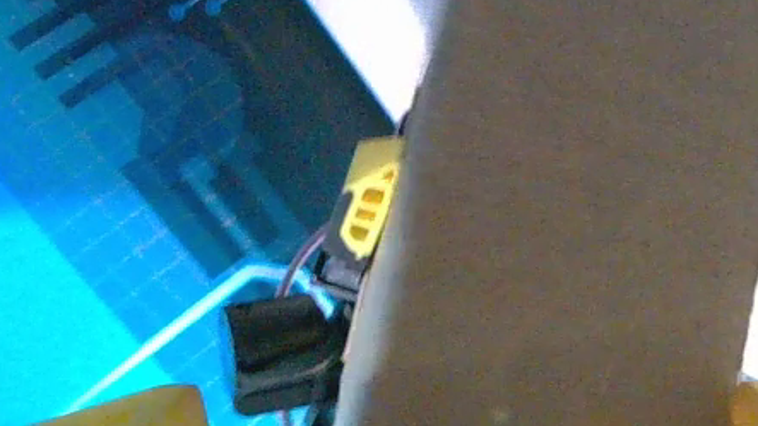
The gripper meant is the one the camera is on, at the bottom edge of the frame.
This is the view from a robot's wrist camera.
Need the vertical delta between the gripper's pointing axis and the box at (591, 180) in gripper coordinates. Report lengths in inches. 1.2in up
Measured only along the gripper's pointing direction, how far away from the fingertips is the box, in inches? Around 0.6in
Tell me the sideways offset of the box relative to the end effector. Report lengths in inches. 0.7in right
